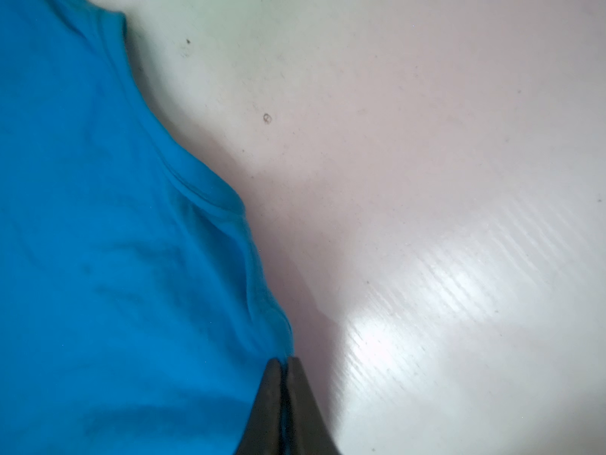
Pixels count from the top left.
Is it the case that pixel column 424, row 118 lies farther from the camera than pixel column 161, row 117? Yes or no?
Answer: No
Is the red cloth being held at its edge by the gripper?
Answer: The cloth at the gripper is blue, not red.
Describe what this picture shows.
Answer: A dark gripper at the bottom of the view is at the edge of a piece of blue fabric lying on a pale, slightly shiny surface.
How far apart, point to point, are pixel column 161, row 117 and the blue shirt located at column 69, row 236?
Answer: About 9.3 cm
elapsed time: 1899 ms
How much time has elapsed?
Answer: 1899 ms
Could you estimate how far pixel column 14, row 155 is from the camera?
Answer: About 15.7 cm
